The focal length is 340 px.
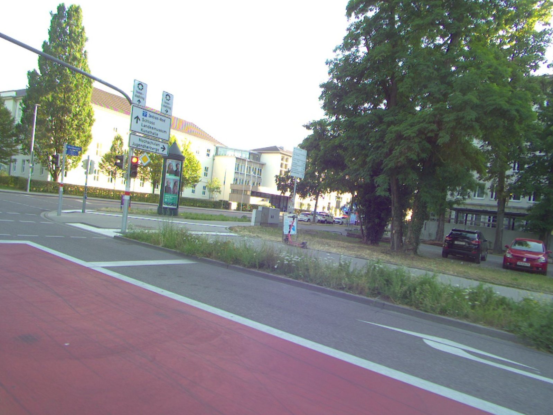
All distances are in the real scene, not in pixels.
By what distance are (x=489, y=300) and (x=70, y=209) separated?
24796mm

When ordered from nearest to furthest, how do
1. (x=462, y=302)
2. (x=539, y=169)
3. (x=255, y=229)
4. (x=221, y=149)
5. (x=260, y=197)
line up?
(x=462, y=302)
(x=255, y=229)
(x=539, y=169)
(x=260, y=197)
(x=221, y=149)

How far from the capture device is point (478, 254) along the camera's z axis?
668 inches

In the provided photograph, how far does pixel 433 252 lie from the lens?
2099 centimetres

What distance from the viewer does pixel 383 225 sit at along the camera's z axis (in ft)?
70.3

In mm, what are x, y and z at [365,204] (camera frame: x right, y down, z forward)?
(5541, -200, 20984)

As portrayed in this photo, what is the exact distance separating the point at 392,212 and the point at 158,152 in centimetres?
1383

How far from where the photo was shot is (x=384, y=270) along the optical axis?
786cm

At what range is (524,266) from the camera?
15.7 meters

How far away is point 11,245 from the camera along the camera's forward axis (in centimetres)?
822

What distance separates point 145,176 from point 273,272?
4597cm

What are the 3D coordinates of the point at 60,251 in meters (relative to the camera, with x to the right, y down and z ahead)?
(-5.16, 1.03, 8.25)

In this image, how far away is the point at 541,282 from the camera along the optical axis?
12109 millimetres

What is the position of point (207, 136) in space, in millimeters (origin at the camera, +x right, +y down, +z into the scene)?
(-15716, -15651, 78799)

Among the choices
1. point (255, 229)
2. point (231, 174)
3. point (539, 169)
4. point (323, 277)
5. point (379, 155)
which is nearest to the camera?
point (323, 277)

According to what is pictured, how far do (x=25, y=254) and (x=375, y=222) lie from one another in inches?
705

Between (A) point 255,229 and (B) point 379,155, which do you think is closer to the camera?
(B) point 379,155

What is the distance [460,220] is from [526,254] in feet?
86.5

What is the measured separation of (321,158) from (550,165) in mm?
20603

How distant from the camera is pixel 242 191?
221ft

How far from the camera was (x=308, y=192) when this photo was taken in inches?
1496

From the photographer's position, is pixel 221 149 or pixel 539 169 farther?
pixel 221 149
